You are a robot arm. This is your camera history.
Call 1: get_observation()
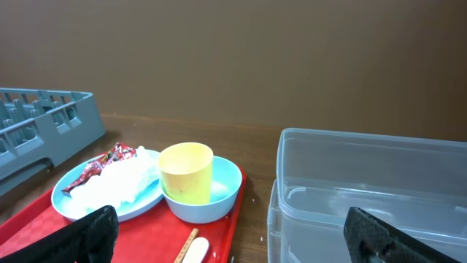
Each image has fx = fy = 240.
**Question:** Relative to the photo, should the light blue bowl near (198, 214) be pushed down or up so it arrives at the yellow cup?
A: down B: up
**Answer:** B

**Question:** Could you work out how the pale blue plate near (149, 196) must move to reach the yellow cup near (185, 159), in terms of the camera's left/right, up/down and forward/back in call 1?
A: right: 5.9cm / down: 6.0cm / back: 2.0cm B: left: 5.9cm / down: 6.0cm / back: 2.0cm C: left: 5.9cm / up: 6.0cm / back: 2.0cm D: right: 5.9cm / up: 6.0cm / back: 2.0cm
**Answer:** D

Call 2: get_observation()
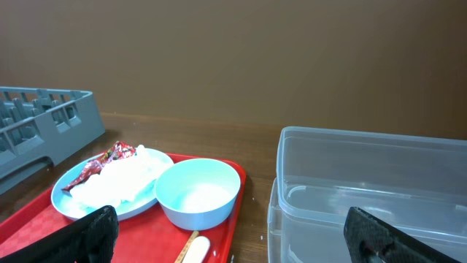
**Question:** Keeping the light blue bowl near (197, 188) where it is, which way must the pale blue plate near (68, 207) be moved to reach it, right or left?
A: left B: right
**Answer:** B

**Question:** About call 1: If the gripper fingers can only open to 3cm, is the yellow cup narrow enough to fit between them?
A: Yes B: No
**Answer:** B

